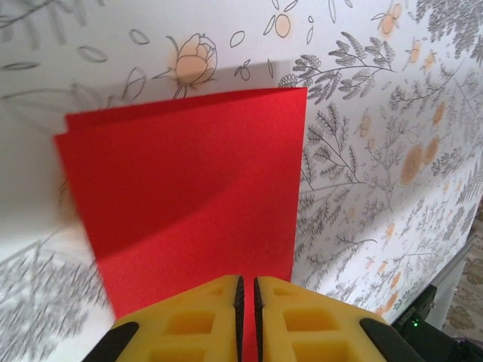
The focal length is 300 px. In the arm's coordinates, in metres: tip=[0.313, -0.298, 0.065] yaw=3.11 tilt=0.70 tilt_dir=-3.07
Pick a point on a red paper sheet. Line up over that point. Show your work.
Red paper sheet: pixel (185, 192)
Going straight down, the gripper lands at: (197, 245)
Offset right in the image ≈ -0.004 m
Offset up in the image ≈ 0.024 m
Image right, in the arm's axes = (cos(yaw), sin(yaw)) = (cos(3.11), sin(3.11)) = (-1.000, 0.032)
Image up, in the arm's axes = (-sin(yaw), cos(yaw)) = (-0.032, -1.000)
Move = offset right * image right + offset up * image up = -0.004 * (-1.000, 0.032) + 0.024 * (-0.032, -1.000) = (0.003, -0.024) m
Goal = tip + move = (0.313, -0.298) + (0.003, -0.024) = (0.316, -0.322) m
Distance to move = sqrt(0.003^2 + (-0.024)^2) = 0.024 m
Lined up to begin with (within 0.02 m)? 0.024 >= 0.02, so no
